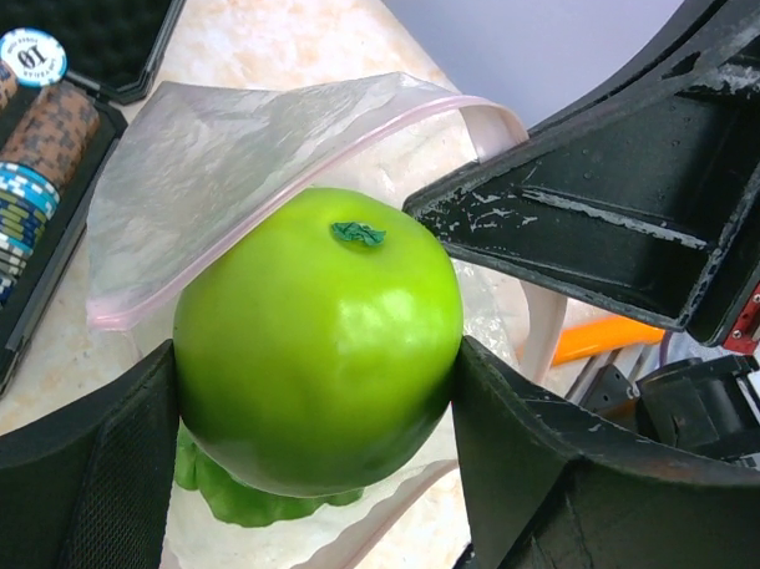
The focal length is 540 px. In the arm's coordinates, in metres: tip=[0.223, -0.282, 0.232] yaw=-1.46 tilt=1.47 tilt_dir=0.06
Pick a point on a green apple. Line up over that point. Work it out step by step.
Green apple: pixel (319, 318)
Where the gripper would land: (322, 350)
Gap right in the image ≈ -0.017 m
Gap up in the image ≈ -0.011 m (as if seen from straight overhead; perspective puts the point's pixel above the landing spot)
Image right, in the arm's axes = (cos(yaw), sin(yaw)) = (cos(-1.46), sin(-1.46)) = (0.111, -0.994)
Image up, in the arm's axes = (-sin(yaw), cos(yaw)) = (0.994, 0.111)
Move = gap right × image right + gap up × image up = -0.017 × (0.111, -0.994) + (-0.011) × (0.994, 0.111) = (-0.013, 0.016) m
Goal = tip + move = (0.223, -0.282) + (-0.013, 0.016) = (0.210, -0.266) m
Length of the move = √((-0.013)² + 0.016²) = 0.021 m
Already lined up (within 0.02 m)? 0.021 ≥ 0.02, so no
